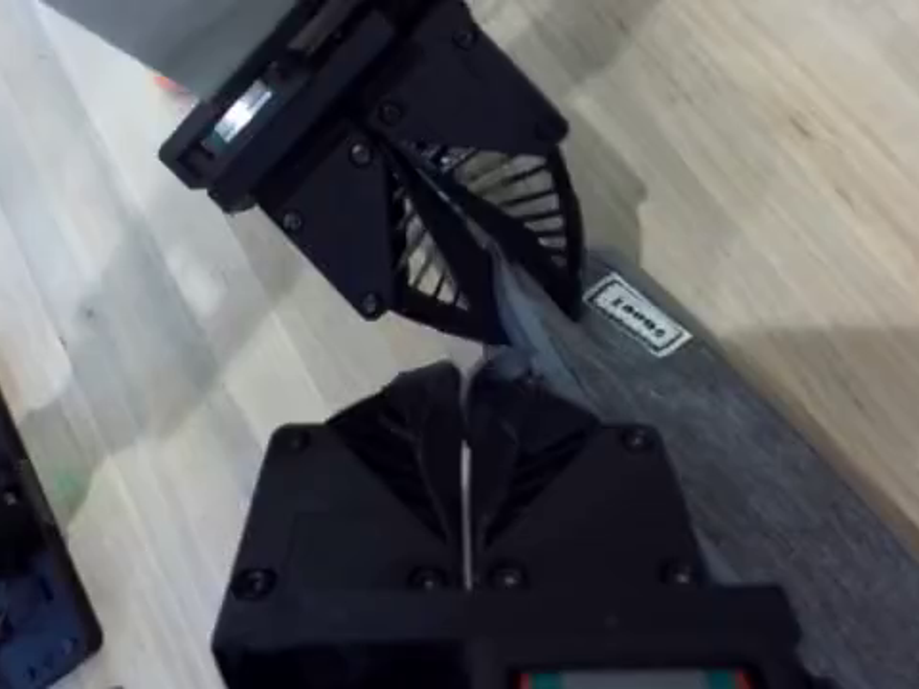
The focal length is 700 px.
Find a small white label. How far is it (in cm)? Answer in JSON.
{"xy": [611, 297], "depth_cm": 24.7}
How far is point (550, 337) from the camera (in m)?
0.224
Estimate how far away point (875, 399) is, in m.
0.254
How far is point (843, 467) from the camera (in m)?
0.257
